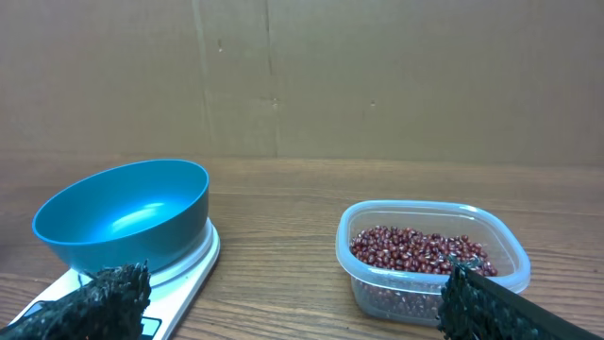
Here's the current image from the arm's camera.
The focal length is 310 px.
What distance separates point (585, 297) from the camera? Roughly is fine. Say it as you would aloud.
Thirty centimetres.
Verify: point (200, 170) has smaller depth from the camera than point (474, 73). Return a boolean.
True
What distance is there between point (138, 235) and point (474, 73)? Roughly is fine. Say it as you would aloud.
Fifty-six centimetres.
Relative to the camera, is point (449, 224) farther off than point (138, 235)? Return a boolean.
True
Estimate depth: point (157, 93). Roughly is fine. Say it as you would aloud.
Sixty-five centimetres.
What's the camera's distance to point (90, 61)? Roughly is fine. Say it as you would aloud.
Sixty-five centimetres.
